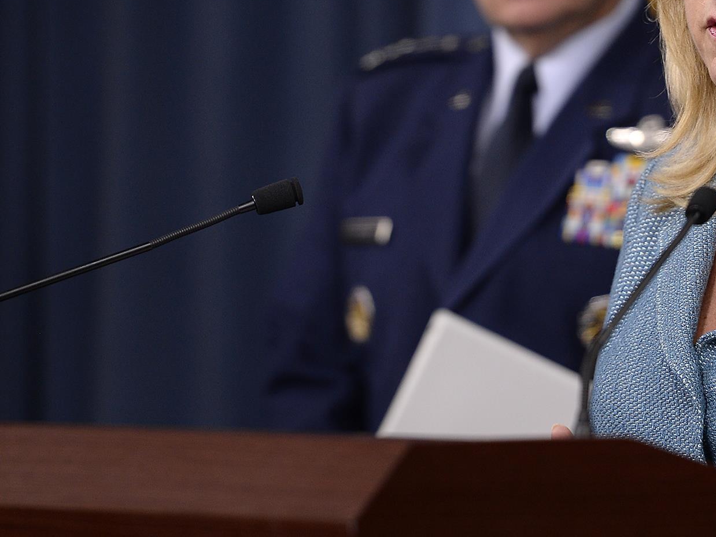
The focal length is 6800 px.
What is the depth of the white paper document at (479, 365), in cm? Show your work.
Endpoints: (388, 407), (580, 406)
Actual span ≈ 15.6 cm
Span in the image = √((580 - 388)² + (407 - 406)²) = 192 px
Distance from the camera = focal length · actual span / span in the image = 6800 · 15.6 / 192 = 552.5 cm
